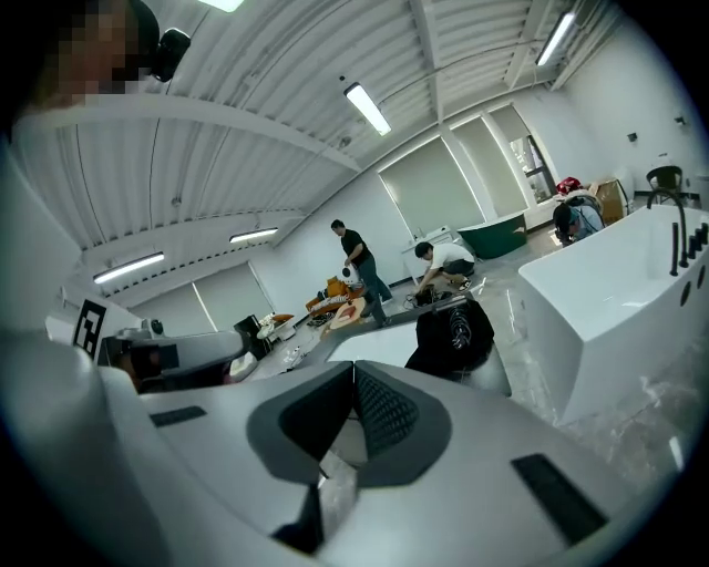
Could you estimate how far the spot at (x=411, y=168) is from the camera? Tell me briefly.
The spot at (x=411, y=168) appears at a camera distance of 316.6 centimetres.
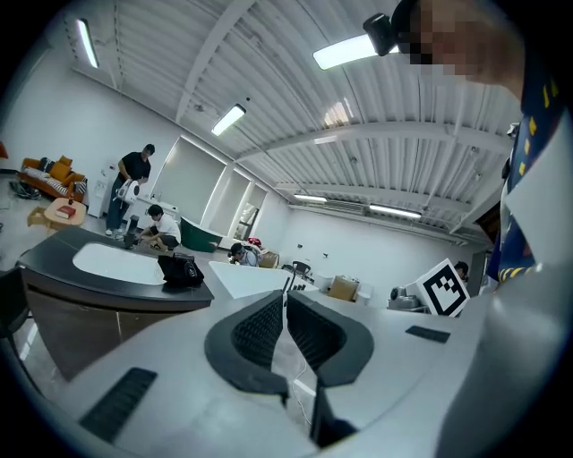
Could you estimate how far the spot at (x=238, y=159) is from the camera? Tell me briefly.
The spot at (x=238, y=159) appears at a camera distance of 364.8 centimetres.
